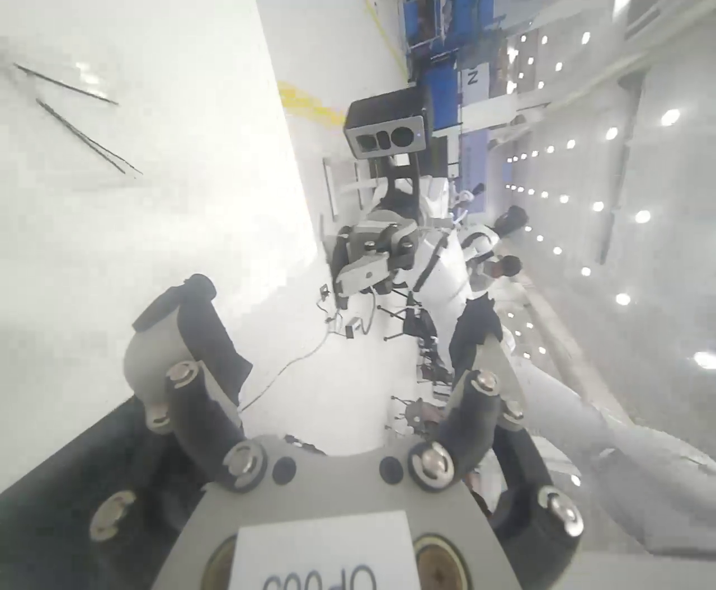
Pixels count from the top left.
> What's the range from the camera to the point located at (325, 551)?
around 0.05 m
> Give the depth of the point at (608, 329) relative to the camera.
around 4.54 m
> Who's farther from the camera here, the point at (440, 221) or the point at (635, 22)?
the point at (635, 22)
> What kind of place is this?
It is a large indoor space with a white work surface and many bright ceiling lights.
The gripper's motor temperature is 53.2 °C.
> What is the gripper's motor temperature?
53.2 °C
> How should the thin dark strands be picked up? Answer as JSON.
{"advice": "Pinch one strand gently near its middle with the fingertips, keeping close to the surface, then lift slowly."}
> Need the farther of the point at (439, 32) and the point at (117, 391) from the camera.
the point at (439, 32)
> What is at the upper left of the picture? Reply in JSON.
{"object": "thin dark strands, like cable ties or wires, on a white surface"}
